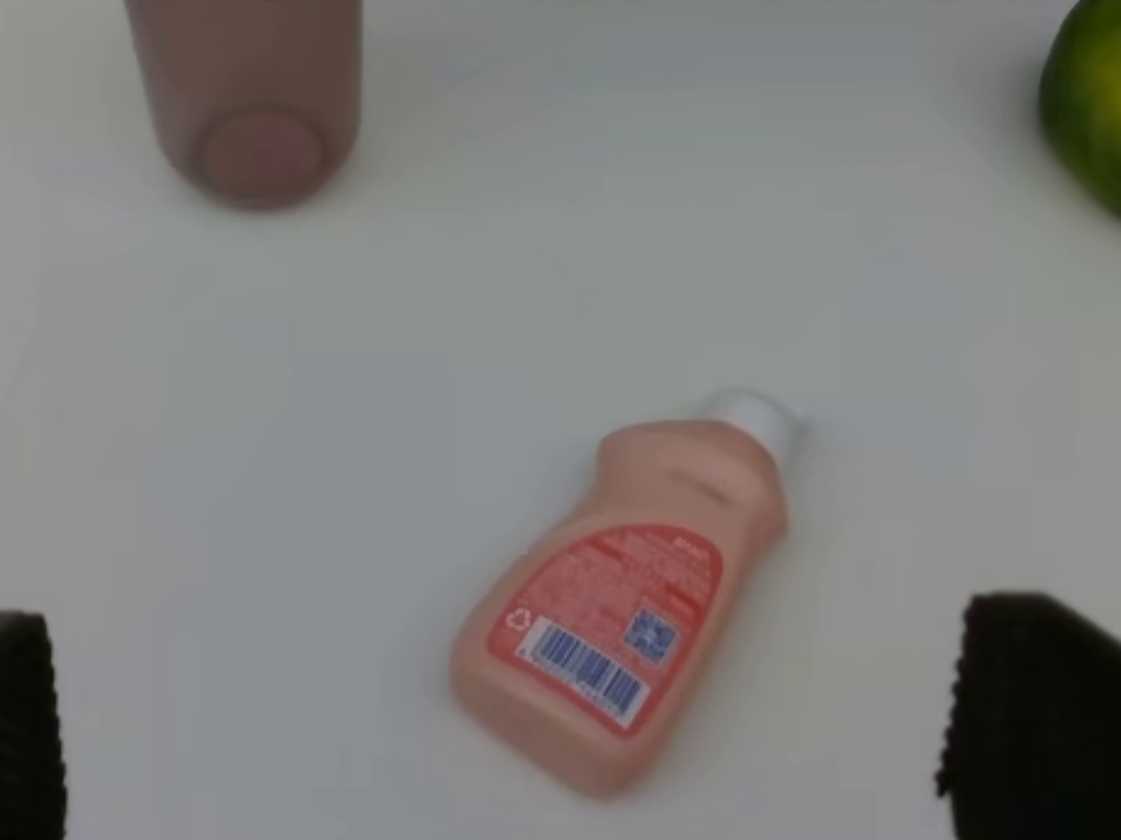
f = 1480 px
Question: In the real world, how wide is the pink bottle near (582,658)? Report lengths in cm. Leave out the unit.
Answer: 4.7

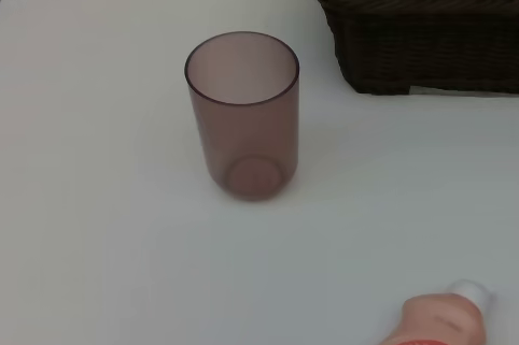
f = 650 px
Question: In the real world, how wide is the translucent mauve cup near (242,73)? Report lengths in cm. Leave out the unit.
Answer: 6.3

